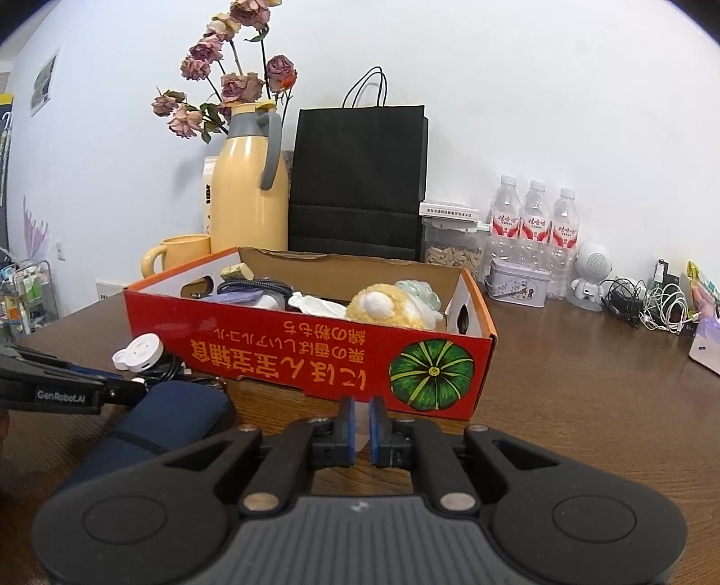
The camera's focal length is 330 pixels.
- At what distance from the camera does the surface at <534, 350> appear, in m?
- 0.366 m or so.
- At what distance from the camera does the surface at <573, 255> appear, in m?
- 0.557 m or so.
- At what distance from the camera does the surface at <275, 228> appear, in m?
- 0.533 m or so.
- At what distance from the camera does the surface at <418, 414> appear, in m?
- 0.245 m or so.
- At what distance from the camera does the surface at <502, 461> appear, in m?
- 0.068 m or so.
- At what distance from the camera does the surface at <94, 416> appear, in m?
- 0.196 m or so.
